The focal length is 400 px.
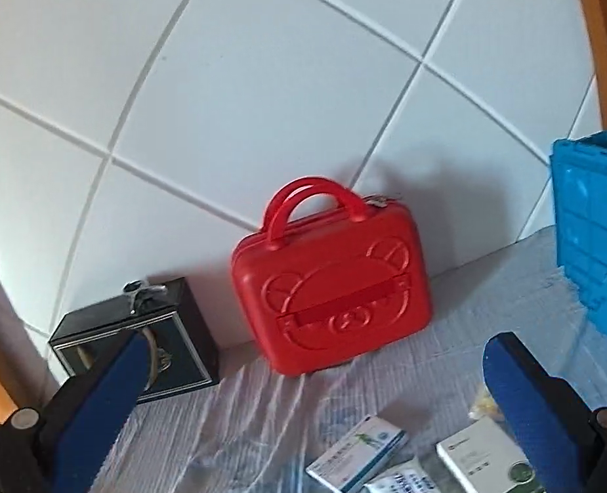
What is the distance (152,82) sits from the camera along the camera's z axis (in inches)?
23.89

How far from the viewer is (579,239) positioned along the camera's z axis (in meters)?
0.448

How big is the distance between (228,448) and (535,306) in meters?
0.555

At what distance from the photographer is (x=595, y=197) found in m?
0.389

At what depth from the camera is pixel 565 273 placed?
19.80 inches

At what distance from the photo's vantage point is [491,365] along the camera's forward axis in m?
0.110

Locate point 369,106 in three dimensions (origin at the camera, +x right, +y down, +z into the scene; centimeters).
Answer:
(11.7, -24.9, 68.1)

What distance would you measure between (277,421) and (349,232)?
11.99 inches

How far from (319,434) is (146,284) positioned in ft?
1.292

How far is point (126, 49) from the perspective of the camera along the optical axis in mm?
579

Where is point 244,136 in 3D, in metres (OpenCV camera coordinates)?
(-0.102, -0.186, 0.666)

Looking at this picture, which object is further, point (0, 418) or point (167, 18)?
point (0, 418)

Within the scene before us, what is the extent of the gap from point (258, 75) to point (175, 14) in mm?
182

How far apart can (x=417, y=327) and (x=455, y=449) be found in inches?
10.37

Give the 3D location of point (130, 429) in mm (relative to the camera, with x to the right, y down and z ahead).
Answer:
(-306, 329, 617)

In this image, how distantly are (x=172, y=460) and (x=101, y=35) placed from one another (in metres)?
0.704

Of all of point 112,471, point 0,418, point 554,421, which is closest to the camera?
point 554,421

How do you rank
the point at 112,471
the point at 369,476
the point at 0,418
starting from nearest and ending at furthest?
the point at 369,476
the point at 112,471
the point at 0,418

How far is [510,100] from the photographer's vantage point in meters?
0.717

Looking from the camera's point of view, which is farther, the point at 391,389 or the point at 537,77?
the point at 537,77

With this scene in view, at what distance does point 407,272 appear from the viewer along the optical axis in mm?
601

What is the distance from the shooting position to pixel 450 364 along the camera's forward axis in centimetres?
57.6
